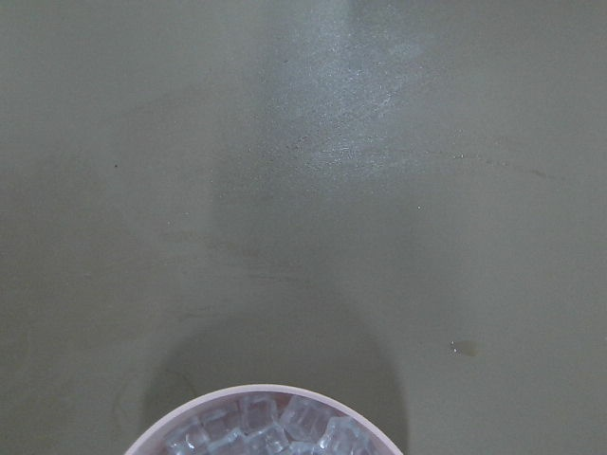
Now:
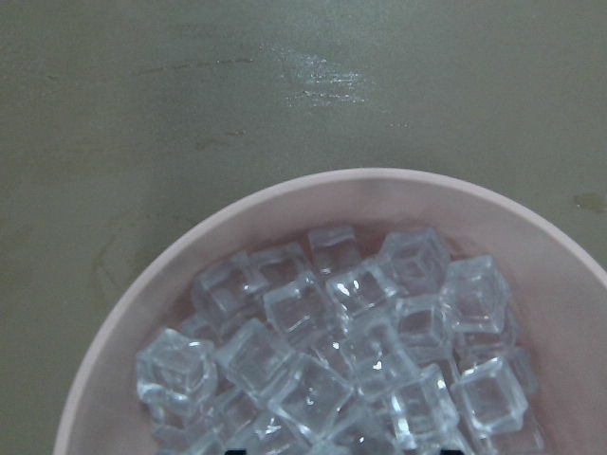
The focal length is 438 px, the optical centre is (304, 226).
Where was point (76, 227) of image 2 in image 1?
[102, 379]
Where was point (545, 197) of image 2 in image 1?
[428, 345]
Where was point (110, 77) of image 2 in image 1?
[122, 273]
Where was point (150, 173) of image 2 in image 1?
[148, 340]
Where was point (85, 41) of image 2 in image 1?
[106, 249]
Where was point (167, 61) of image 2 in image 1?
[159, 260]
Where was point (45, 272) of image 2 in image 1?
[82, 411]
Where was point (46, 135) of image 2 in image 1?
[82, 316]
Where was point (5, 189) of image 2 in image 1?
[57, 354]
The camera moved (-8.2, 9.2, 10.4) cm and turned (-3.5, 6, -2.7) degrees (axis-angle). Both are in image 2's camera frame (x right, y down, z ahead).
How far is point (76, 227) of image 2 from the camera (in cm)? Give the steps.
Match in image 1: (102, 379)
Lens distortion: small
Without the rotation = (102, 379) rotated by (3.5, -6, 2.7) degrees = (41, 346)
Parallax in y = 346 - 227 = 119 px
Pixels from centre = 346 - 226 = 120 px
Depth = (focal length * move down - pixels from centre * move ahead) / parallax = (438 * 9.2 - 120 * 10.4) / 119 = (4029.6 - 1248) / 119 = 2781.6 / 119 = 23.4 cm
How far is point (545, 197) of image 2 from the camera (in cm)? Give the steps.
Match in image 1: (428, 345)
Lens distortion: small
Without the rotation = (428, 345) rotated by (3.5, -6, 2.7) degrees = (373, 319)
Parallax in x = 373 - 545 = -172 px
Pixels from centre = 373 - 304 = 69 px
Depth = (focal length * move right - pixels from centre * move ahead) / parallax = (438 * (-8.2) - 69 * 10.4) / (-172) = (-3591.6 - 717.6) / (-172) = -4309.2 / (-172) = 25.1 cm
